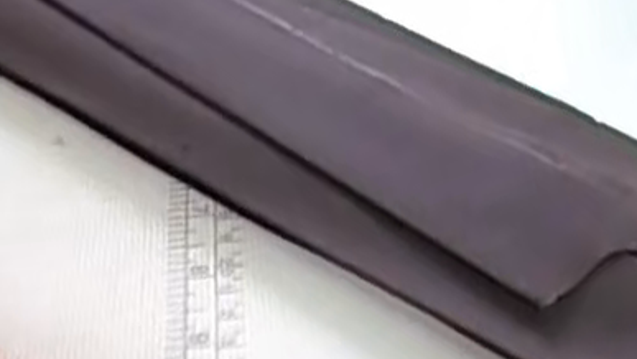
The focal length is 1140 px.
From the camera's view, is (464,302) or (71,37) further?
(71,37)

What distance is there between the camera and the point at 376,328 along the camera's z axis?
1.013 feet

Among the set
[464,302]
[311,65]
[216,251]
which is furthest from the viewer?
[311,65]

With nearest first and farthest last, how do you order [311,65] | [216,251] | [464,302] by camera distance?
[464,302] → [216,251] → [311,65]

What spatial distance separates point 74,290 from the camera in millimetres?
337

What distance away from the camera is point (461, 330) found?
0.993ft

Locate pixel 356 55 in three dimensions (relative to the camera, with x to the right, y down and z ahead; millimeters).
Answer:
(13, -44, 401)

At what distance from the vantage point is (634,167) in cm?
35.7

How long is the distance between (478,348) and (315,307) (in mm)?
48

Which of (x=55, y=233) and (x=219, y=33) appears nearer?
(x=55, y=233)

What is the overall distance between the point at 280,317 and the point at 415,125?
0.265ft

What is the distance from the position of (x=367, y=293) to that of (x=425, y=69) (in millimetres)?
107

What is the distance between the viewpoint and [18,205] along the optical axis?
36.7cm

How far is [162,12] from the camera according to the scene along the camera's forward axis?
408mm

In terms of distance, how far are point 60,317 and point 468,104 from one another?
14.7 cm

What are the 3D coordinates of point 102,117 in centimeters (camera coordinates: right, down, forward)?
(-7.0, -2.0, 36.9)

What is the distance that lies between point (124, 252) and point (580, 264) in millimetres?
134

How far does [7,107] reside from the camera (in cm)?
39.1

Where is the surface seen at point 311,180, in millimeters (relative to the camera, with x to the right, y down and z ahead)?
(-2, 0, 333)

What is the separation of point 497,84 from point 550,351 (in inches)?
4.64

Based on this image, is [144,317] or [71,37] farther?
[71,37]

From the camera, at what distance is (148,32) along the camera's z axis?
39.9 cm

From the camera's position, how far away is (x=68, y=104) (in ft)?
1.240
